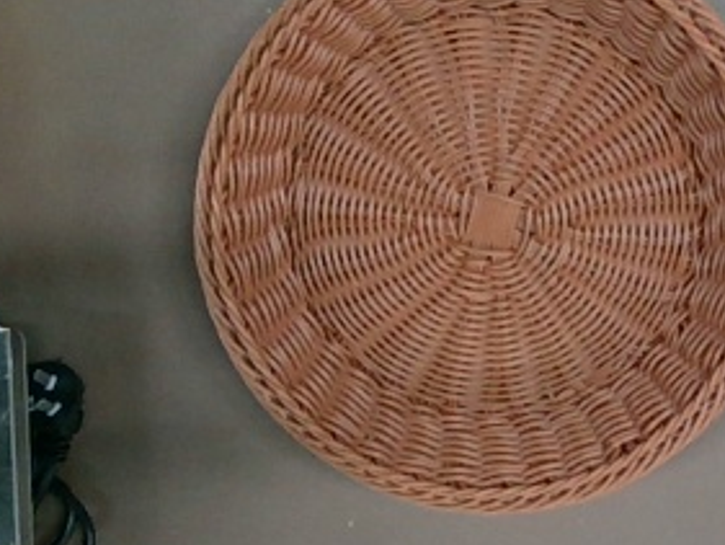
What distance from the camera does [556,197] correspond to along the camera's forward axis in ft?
1.708

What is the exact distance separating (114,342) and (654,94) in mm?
326

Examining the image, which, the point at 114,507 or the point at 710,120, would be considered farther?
the point at 114,507

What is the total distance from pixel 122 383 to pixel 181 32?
0.651 ft

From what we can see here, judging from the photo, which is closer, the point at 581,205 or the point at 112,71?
the point at 581,205

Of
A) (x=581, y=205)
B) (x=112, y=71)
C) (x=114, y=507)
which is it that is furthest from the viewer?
(x=114, y=507)

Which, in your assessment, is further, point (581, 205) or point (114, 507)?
point (114, 507)

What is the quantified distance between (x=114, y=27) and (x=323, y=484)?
275 millimetres

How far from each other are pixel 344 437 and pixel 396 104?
0.574ft

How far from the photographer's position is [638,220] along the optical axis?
0.516 m

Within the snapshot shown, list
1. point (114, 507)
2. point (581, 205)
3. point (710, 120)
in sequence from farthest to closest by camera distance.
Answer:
point (114, 507), point (581, 205), point (710, 120)

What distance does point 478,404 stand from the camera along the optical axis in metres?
0.551

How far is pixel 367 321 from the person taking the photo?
1.803 feet

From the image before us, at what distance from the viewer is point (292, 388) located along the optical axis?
20.71 inches

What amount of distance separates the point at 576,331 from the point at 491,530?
0.434 ft

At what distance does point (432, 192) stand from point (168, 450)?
217 millimetres

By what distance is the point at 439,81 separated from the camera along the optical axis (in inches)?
20.31

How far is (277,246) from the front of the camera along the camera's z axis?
0.539 meters

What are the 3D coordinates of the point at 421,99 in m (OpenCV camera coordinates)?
(0.032, -0.089, 0.520)

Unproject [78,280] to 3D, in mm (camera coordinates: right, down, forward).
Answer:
(-154, 5, 581)

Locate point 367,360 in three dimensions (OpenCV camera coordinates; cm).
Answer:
(0.4, 4.8, 55.4)

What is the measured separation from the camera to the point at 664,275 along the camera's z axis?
52.1 centimetres

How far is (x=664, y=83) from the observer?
1.629ft
